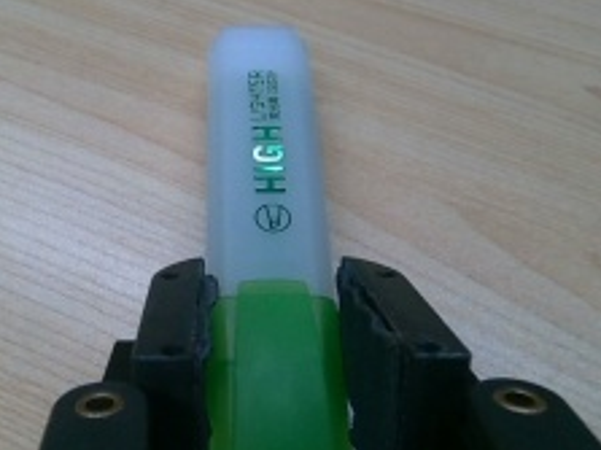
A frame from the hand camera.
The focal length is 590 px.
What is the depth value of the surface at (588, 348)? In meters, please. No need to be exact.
0.13 m.
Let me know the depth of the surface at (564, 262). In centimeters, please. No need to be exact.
15 cm or so.
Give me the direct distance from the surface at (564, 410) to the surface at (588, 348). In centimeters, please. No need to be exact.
7 cm
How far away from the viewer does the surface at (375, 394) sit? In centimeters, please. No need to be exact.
It's 8 cm away.
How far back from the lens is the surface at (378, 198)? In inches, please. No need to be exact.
I'd say 6 in.
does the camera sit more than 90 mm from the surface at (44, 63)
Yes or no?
Yes
